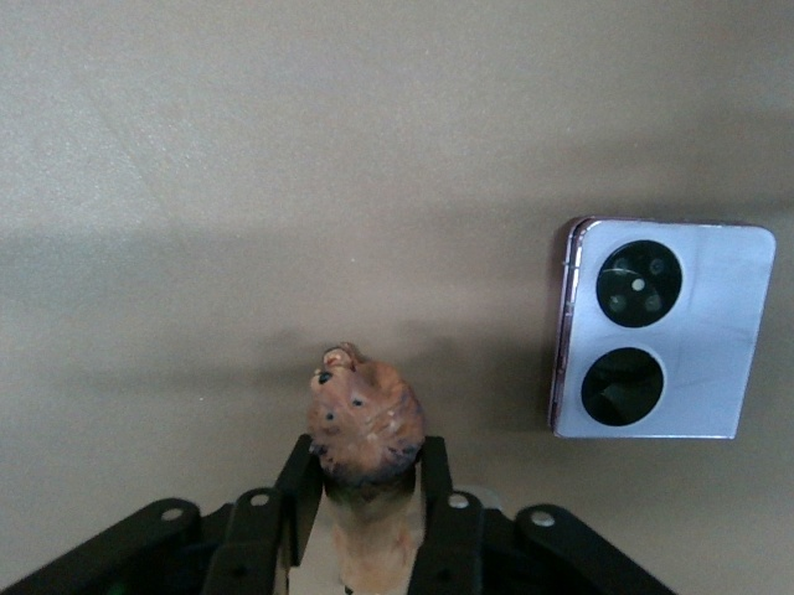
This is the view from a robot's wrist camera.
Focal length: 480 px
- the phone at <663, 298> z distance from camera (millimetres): 171
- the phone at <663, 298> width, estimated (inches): 3
